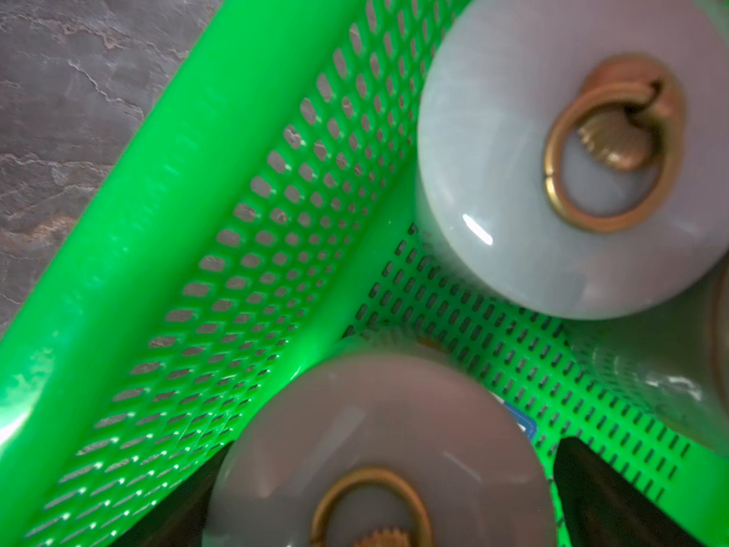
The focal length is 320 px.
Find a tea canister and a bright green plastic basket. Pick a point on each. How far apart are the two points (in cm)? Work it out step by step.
Tea canister: pixel (377, 442), depth ≈ 6.5 cm
Bright green plastic basket: pixel (112, 255), depth ≈ 6.5 cm
Difference in the image plane ≈ 6.5 cm
Depth difference = 6.5 - 6.5 = 0.0 cm
Distance = √(difference in the image plane² + depth difference²) = √(6.5² + 0.0²) = 6.5 cm
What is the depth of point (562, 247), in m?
0.069
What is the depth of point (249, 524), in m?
0.066
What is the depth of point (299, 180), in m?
0.092
